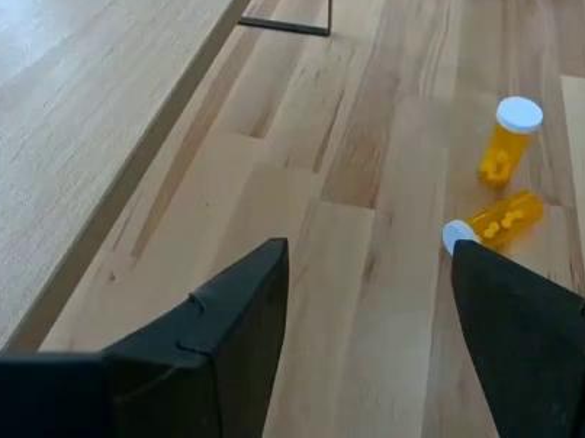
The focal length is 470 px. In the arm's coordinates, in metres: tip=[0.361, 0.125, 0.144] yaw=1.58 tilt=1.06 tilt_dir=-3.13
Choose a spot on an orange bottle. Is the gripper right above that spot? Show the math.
Orange bottle: pixel (518, 113)
Where the gripper would land: (358, 431)
Error right in the image ~ 0.100 m
Error up in the image ~ 0.161 m
Image right, in the arm's axes = (cos(yaw), sin(yaw)) = (cos(1.58), sin(1.58)) = (-0.009, 1.000)
Image up, in the arm's axes = (-sin(yaw), cos(yaw)) = (-1.000, -0.009)
Move = error right * image right + error up * image up = 0.100 * (-0.009, 1.000) + 0.161 * (-1.000, -0.009) = (-0.162, 0.099) m
Target = tip + move = (0.361, 0.125) + (-0.162, 0.099) = (0.199, 0.224) m
Distance to move = sqrt((-0.162)**2 + 0.099**2) = 0.190 m
Lined up (within 0.02 m)? 0.190 >= 0.02, so no
